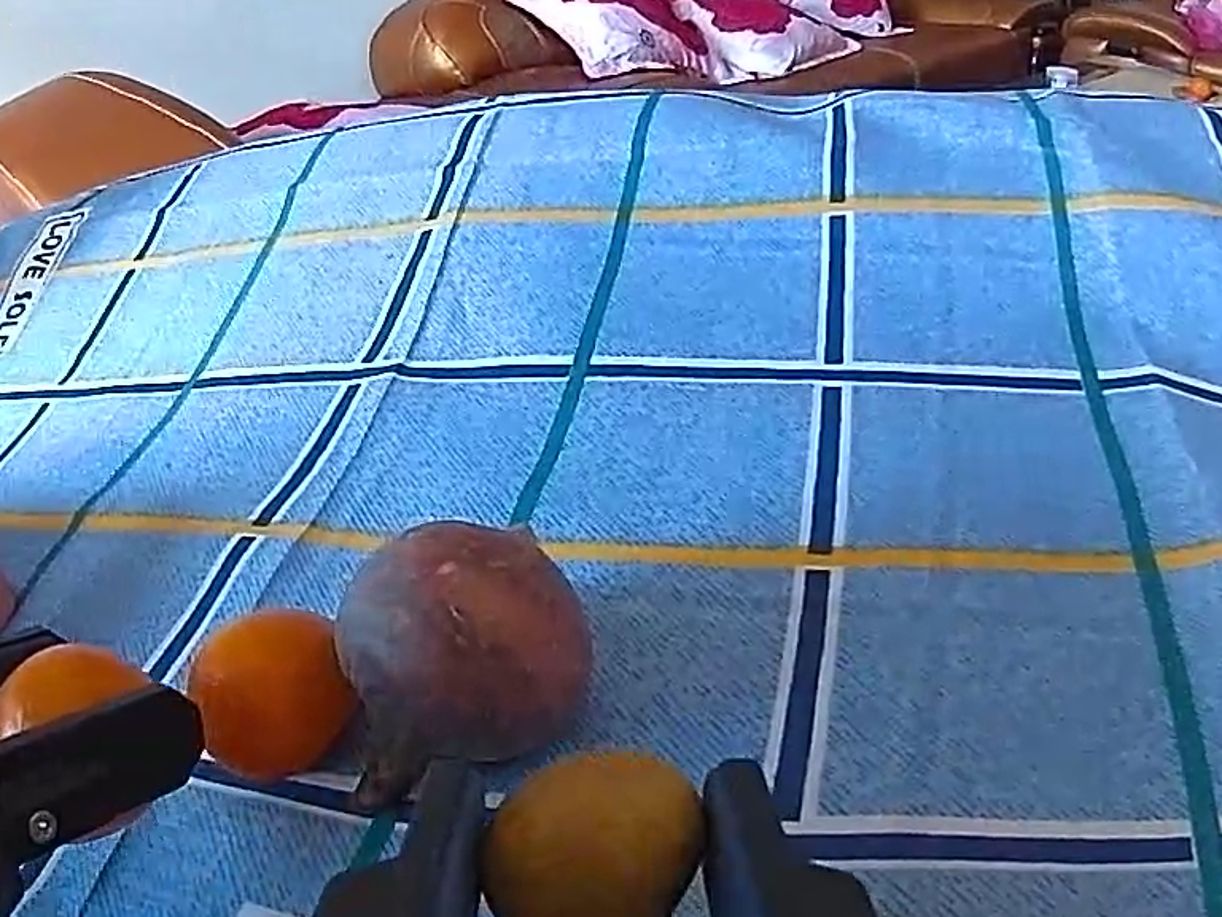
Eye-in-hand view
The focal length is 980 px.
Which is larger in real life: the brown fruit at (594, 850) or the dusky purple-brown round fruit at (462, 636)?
The dusky purple-brown round fruit

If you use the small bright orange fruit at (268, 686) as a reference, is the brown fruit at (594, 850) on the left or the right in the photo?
Right

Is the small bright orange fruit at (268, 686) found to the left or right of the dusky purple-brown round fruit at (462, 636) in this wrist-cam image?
Left

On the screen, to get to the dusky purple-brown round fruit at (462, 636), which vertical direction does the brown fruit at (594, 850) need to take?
Up

